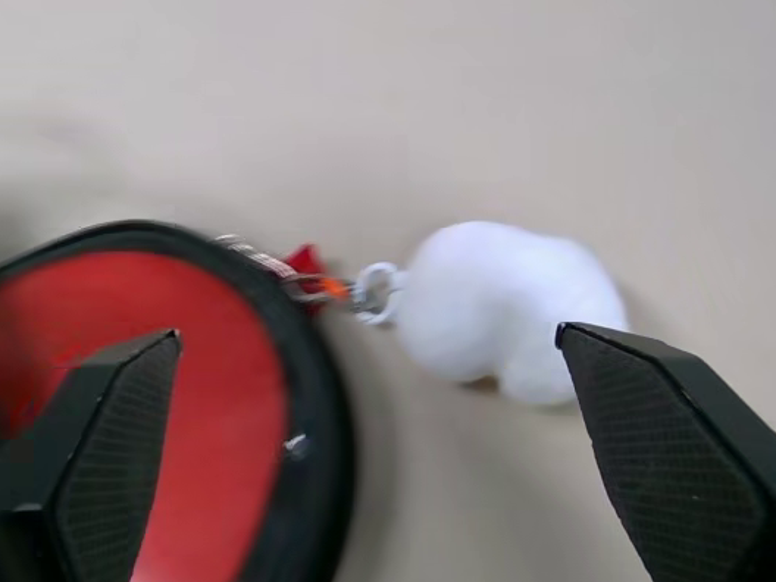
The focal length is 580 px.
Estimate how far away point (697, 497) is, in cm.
6.8
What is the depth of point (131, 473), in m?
0.078
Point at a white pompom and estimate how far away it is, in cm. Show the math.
Pixel: (487, 287)
Edge pixels: (493, 375), (534, 234)
Apparent size = √((534 − 493)² + (375 − 234)²) = 147 px
True size ≈ 4.4 cm
Distance = focal length × true size ÷ apparent size = 580 × 4.4 ÷ 147 = 17.4 cm
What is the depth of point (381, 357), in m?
0.205
